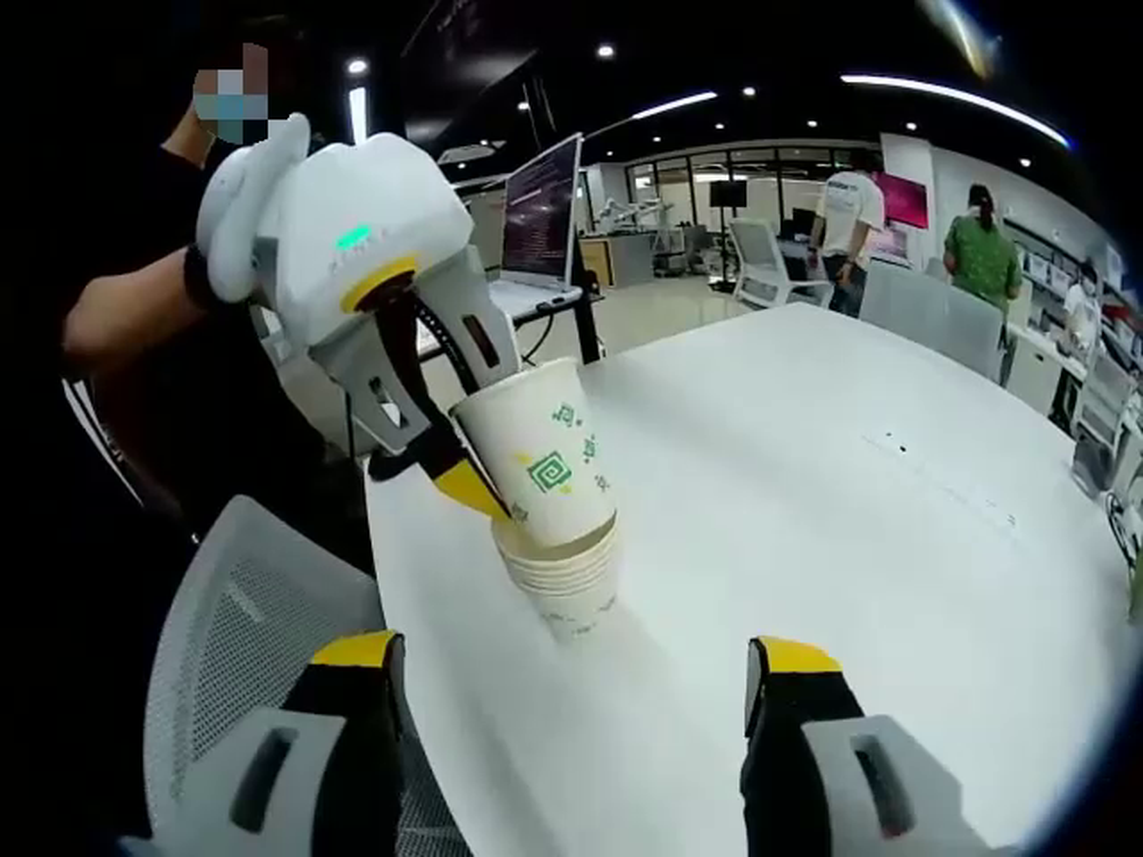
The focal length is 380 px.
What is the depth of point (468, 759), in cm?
18.5
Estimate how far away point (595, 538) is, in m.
0.194
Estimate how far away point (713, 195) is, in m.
3.216
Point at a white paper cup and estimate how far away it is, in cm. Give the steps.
Location: (529, 429)
Endpoints: (510, 376), (579, 537)
Size in the image = sqrt((579 - 510)**2 + (537 - 376)**2) = 175 px
True size ~ 8.4 cm
Depth = focal length * true size / size in the image = 380 * 8.4 / 175 = 18.2 cm
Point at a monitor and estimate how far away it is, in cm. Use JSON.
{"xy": [542, 188], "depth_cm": 50.2}
